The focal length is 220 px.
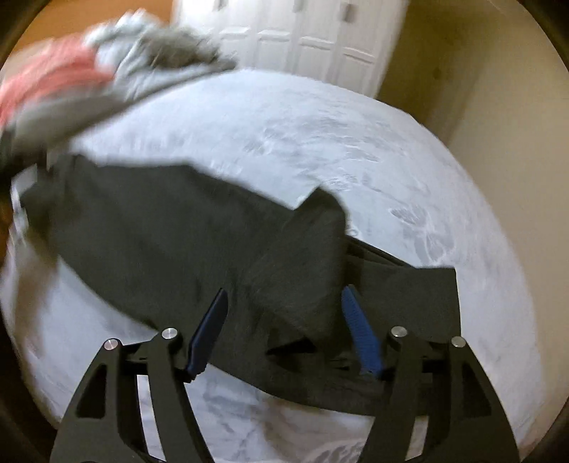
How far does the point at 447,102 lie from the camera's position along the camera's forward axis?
1920 mm

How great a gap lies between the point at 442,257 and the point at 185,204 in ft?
1.227

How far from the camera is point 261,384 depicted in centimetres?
13.5

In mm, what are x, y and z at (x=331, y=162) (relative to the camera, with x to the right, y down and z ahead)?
(91, -131, 390)

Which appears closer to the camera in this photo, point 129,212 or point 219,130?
point 129,212

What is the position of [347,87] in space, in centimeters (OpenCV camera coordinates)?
(60.5, -137.1, 166.6)

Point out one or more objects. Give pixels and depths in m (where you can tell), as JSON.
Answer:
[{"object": "wall", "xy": [498, 135]}, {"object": "cloth", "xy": [305, 263]}, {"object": "pants", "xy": [160, 242], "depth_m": 0.198}, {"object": "pink garment", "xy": [53, 78]}]

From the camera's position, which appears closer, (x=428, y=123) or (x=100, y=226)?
(x=100, y=226)

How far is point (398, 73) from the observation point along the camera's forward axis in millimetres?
2631

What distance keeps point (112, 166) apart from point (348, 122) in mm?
655

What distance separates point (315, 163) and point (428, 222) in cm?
23.1

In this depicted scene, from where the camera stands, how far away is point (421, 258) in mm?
262

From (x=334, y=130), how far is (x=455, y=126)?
2531 mm

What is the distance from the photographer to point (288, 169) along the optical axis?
34.5 cm

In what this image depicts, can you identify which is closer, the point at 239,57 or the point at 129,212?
the point at 129,212

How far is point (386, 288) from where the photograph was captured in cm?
19.9

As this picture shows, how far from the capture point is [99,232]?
187mm

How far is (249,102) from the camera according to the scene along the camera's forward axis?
60.2 cm
